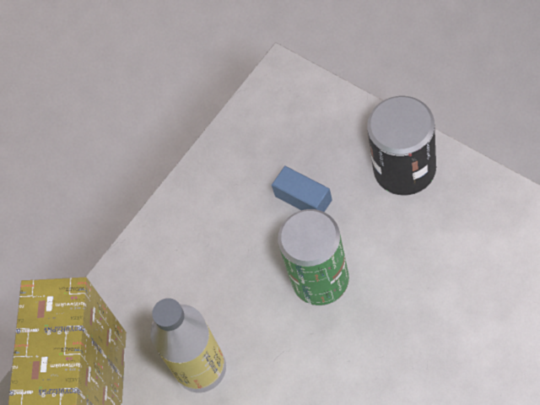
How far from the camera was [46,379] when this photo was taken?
3.893 ft

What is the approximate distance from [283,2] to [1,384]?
4.527ft

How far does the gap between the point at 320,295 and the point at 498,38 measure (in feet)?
4.137

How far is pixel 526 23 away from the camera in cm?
244.5

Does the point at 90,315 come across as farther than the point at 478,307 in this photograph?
No

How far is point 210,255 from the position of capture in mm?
1406

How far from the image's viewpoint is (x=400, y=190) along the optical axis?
1.388 m

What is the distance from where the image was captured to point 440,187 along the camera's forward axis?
1402 mm

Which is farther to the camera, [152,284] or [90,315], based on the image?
[152,284]

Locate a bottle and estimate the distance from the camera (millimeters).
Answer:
[187, 346], 1220 millimeters

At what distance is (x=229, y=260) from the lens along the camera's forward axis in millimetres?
1400

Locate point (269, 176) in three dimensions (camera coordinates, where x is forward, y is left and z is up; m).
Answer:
(1.441, 0.001, 0.031)

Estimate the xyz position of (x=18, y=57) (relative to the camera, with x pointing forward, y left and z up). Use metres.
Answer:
(2.588, 0.542, 0.311)

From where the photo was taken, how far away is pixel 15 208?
2.423 m

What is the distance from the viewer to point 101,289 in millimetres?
1406

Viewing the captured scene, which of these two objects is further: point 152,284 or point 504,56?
point 504,56

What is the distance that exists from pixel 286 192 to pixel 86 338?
1.008 feet

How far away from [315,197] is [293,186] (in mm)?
29

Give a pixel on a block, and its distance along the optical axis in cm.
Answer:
(300, 191), 138.9 cm
